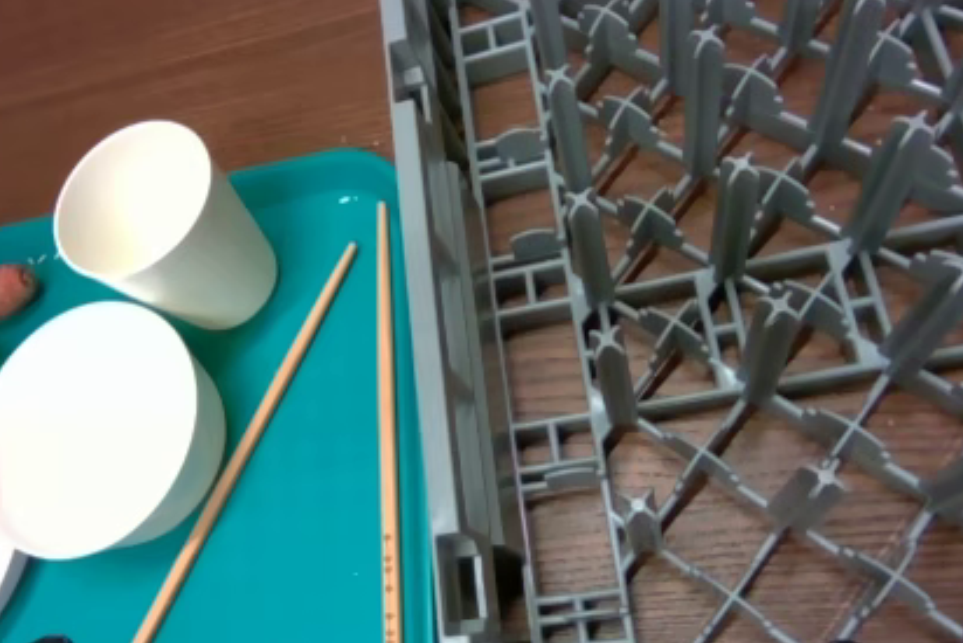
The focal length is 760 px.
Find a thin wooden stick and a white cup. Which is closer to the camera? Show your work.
Thin wooden stick: pixel (340, 274), depth ≈ 37.9 cm
White cup: pixel (174, 272), depth ≈ 32.9 cm
Depths: 32.9 < 37.9
Closer to the camera: white cup
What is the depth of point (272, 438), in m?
0.365
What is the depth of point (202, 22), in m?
0.472
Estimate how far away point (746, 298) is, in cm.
31.3
